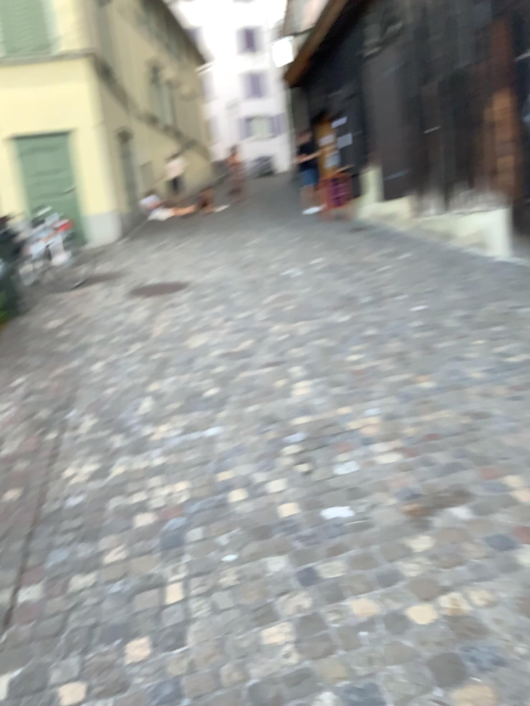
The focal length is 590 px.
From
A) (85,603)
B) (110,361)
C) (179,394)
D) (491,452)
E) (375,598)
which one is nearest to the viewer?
(375,598)

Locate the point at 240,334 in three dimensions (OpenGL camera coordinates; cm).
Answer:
(-20, 10, -498)

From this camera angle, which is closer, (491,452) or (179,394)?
(491,452)

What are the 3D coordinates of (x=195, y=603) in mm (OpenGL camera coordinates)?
(-218, -833, -1910)

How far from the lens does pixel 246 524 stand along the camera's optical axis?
7.58 ft

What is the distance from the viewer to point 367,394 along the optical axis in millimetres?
3438

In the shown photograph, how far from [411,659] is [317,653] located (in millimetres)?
254

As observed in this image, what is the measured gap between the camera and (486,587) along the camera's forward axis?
1818 mm

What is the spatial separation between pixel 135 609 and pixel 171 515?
53cm

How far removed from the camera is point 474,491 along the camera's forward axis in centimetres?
234

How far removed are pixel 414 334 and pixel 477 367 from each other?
86 centimetres

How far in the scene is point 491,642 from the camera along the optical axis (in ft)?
5.30

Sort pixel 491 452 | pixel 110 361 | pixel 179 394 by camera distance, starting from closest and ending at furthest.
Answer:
pixel 491 452 → pixel 179 394 → pixel 110 361

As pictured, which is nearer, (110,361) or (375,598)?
(375,598)

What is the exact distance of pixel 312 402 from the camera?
11.2 feet

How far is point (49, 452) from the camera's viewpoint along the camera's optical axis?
319cm

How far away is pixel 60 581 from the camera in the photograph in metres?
2.12

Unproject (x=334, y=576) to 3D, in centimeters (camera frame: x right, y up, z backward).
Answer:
(23, -76, -195)

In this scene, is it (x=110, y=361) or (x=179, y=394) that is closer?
(x=179, y=394)

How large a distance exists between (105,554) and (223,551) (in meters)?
0.46

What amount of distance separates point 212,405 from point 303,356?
0.96 meters

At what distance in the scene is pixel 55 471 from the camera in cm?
296

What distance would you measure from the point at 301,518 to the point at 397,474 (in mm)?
498
